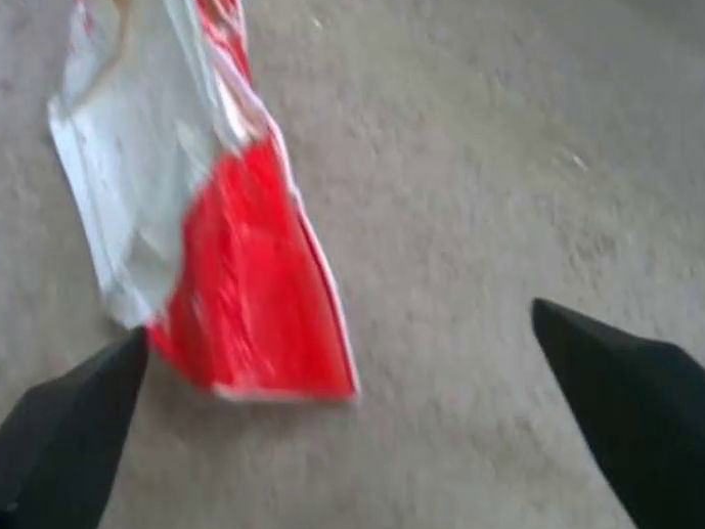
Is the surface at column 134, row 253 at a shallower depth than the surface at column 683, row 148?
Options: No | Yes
Yes
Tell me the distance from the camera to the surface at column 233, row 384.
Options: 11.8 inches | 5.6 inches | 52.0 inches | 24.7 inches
5.6 inches
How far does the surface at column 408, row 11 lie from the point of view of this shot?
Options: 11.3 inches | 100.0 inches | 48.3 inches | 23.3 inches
11.3 inches
